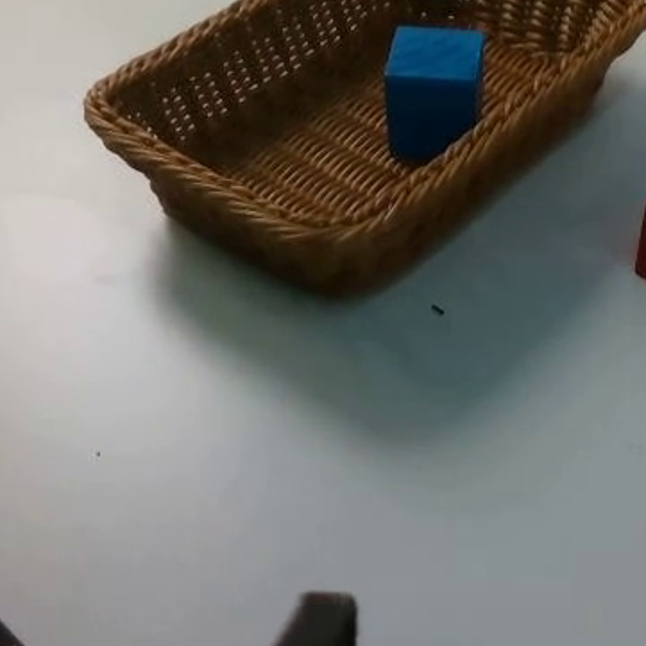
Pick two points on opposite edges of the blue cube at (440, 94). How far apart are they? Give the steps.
Physical size ≈ 5.1 cm
Edge pixels: (386, 92), (481, 96)
Size in pixels = √((481 - 386)² + (96 - 92)²) = 95 px
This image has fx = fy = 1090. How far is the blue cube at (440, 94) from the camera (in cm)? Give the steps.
Distance = focal length × physical size / size in pixels = 1090 × 5.1 / 95 = 58.5 cm
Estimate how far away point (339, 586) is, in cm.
44.7
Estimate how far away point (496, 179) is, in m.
0.605
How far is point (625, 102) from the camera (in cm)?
67.2
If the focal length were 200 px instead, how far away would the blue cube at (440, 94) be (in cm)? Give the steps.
Distance = focal length × physical size / size in pixels = 200 × 5.1 / 95 = 10.7 cm
